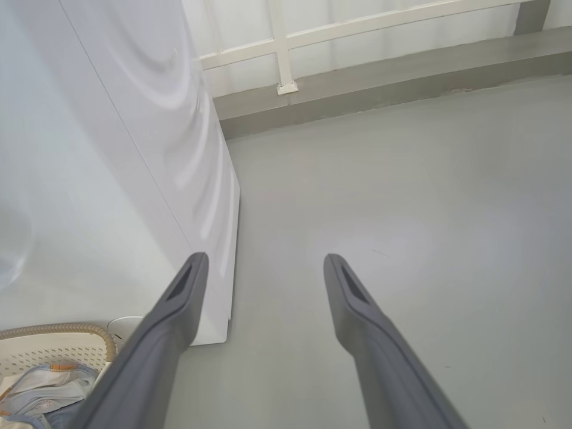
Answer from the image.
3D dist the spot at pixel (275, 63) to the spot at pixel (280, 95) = 12.3 cm
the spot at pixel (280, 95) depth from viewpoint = 108.4 cm
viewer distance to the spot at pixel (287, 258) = 59.5 cm
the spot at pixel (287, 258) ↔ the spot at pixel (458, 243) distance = 31.4 cm
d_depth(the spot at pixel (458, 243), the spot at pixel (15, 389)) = 20.4 cm
